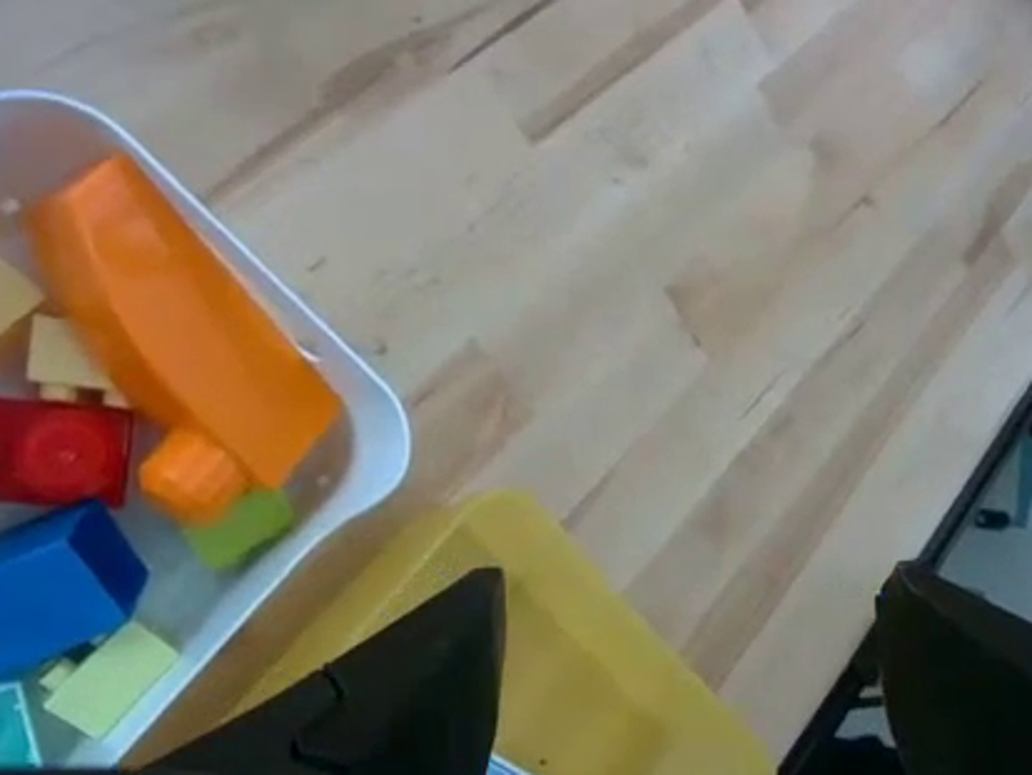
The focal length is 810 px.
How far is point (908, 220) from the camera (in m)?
0.486
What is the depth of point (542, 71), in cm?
35.7
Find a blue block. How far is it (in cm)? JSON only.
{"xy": [41, 589], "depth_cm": 22.0}
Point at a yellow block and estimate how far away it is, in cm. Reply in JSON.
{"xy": [95, 694], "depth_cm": 23.6}
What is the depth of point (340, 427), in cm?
27.0
